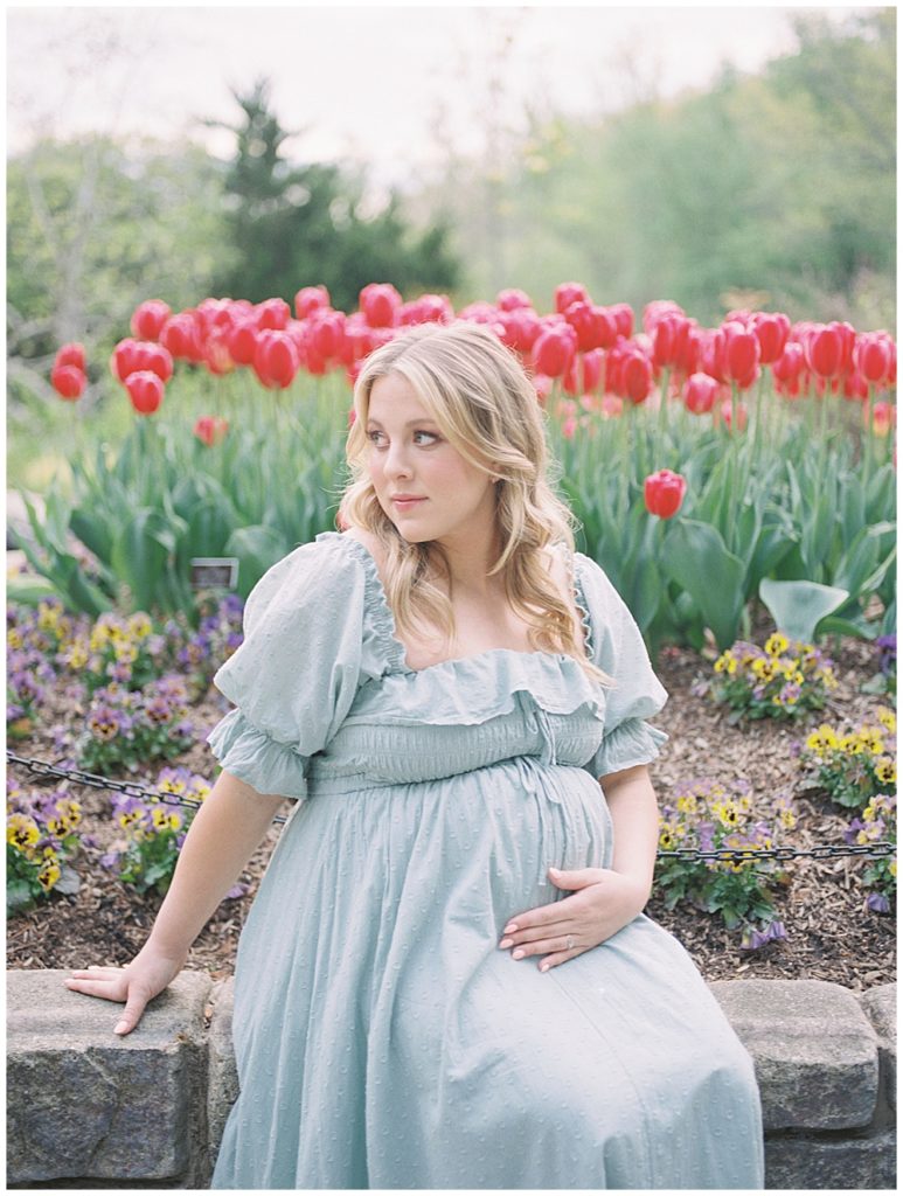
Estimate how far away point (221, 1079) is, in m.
2.094
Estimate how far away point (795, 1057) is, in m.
2.127
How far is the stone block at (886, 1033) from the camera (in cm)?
221.5
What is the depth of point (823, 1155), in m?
2.197
